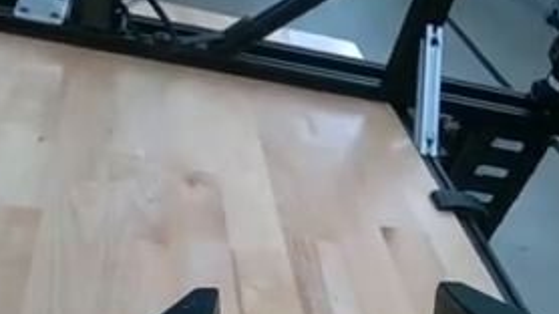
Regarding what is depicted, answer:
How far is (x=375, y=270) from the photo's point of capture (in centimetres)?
52.3

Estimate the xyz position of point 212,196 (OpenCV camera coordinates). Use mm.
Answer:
(-57, 33, 545)

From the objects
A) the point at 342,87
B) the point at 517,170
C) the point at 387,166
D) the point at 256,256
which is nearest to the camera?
the point at 256,256

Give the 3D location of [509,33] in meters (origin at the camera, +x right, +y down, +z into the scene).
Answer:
(1.472, -0.787, 4.253)

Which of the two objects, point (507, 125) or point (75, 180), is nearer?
point (75, 180)

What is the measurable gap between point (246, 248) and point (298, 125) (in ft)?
0.743

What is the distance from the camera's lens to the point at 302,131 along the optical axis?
0.685 m

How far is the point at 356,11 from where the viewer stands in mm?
3469

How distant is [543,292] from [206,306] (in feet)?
7.407

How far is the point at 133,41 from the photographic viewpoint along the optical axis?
2.351 ft

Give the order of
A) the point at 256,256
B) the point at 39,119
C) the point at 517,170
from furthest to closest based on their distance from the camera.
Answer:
1. the point at 517,170
2. the point at 39,119
3. the point at 256,256

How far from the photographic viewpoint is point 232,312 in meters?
0.439

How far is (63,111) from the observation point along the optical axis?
1.932 ft

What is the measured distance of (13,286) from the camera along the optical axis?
403 millimetres

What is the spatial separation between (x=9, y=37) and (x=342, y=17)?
2.755m

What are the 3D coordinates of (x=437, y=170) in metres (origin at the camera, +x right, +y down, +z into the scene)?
(0.167, 0.015, 0.698)

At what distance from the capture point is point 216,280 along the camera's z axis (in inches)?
18.15

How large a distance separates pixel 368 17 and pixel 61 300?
10.450 feet

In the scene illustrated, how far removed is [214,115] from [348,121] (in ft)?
0.527

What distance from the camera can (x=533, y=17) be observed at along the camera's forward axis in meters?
4.793

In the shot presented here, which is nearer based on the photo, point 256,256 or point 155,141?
point 256,256

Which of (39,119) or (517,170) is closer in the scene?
(39,119)

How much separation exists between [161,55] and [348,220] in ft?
0.981
